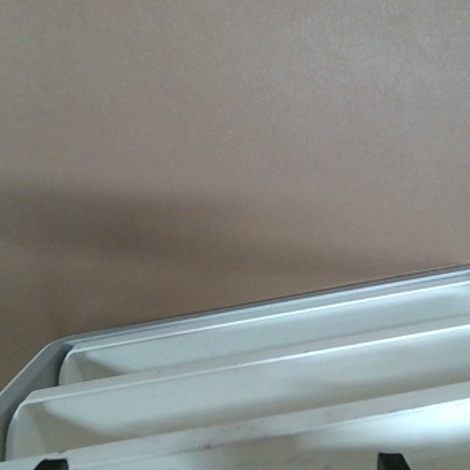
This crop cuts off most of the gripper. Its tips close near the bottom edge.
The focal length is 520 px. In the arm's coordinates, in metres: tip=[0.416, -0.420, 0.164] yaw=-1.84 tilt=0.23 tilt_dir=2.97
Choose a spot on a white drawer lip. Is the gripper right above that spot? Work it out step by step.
White drawer lip: at (269, 431)
Going straight down, the gripper lands at: (228, 430)
Offset right in the picture ≈ 0.014 m
Offset up in the picture ≈ -0.001 m
Picture right, in the arm's axes = (cos(yaw), sin(yaw)) = (cos(-1.84), sin(-1.84)) = (-0.266, -0.964)
Picture up, in the arm's axes = (-sin(yaw), cos(yaw)) = (0.964, -0.266)
Move = offset right * picture right + offset up * picture up = 0.014 * (-0.266, -0.964) + (-0.001) * (0.964, -0.266) = (-0.005, -0.013) m
Goal = tip + move = (0.416, -0.420) + (-0.005, -0.013) = (0.411, -0.433) m
Length of the move = sqrt((-0.005)^2 + (-0.013)^2) = 0.014 m
Lined up (within 0.02 m)? 0.014 < 0.02, so yes
